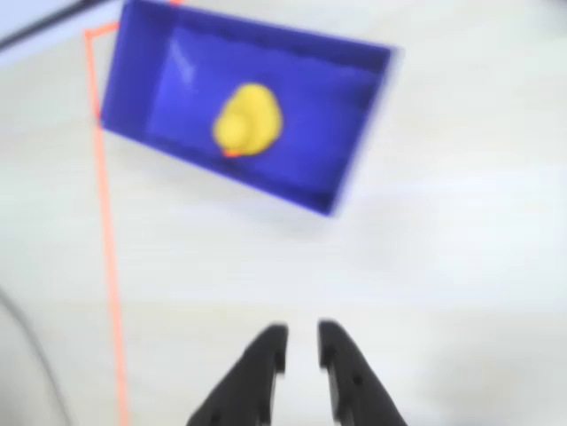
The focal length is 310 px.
The distance from the camera to the point at (102, 240) is 14.0 inches.
Relative to the camera, the point at (154, 304) sits at a depth of 12.8 inches.
The distance from the camera to the point at (488, 118) comes out to 9.1 inches.
The distance of the point at (102, 240) from the point at (311, 324) is about 10.0 inches.
The distance from the camera to the point at (467, 226) is 9.0 inches.
From the lens, the point at (434, 88) is about 9.7 inches away.
